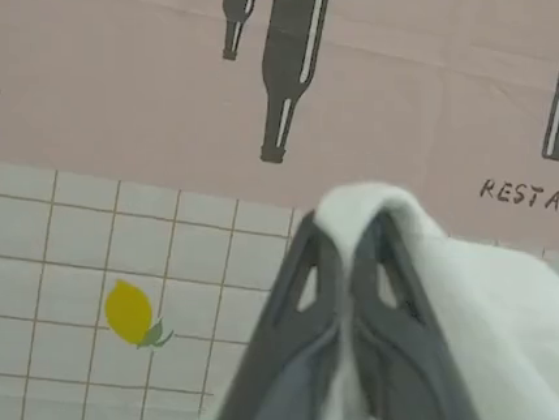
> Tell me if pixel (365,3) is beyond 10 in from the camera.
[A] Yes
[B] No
[A]
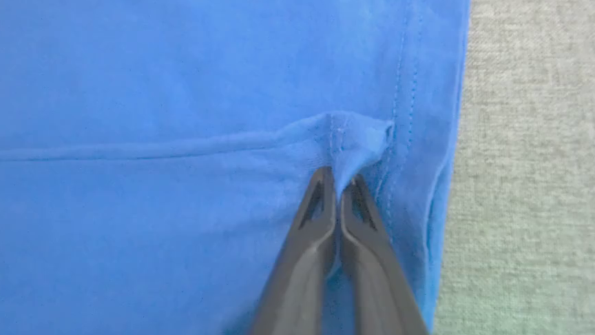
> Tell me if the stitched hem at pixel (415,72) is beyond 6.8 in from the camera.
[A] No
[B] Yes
[A]
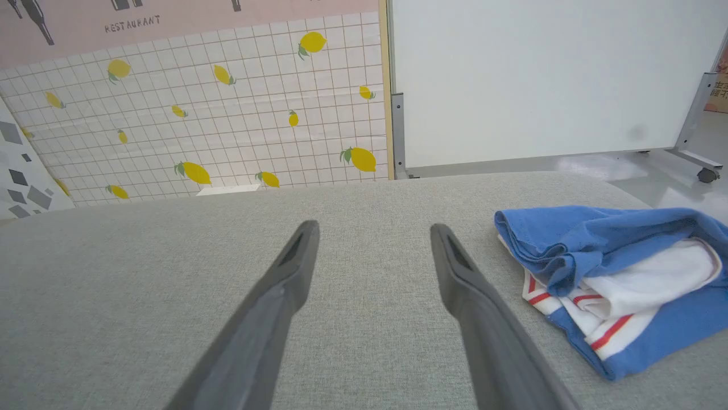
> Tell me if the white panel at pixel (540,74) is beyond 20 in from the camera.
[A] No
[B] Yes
[B]
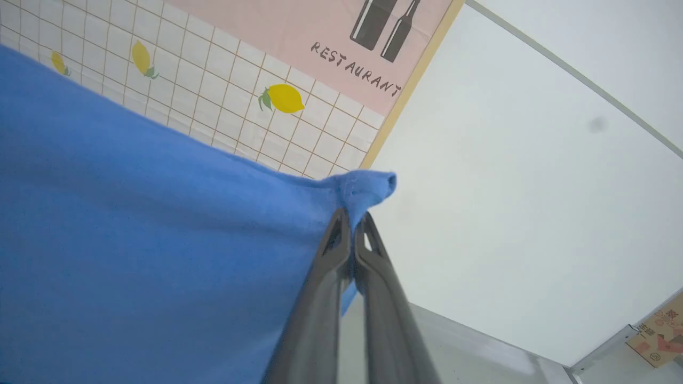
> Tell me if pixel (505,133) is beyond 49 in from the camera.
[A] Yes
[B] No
[B]
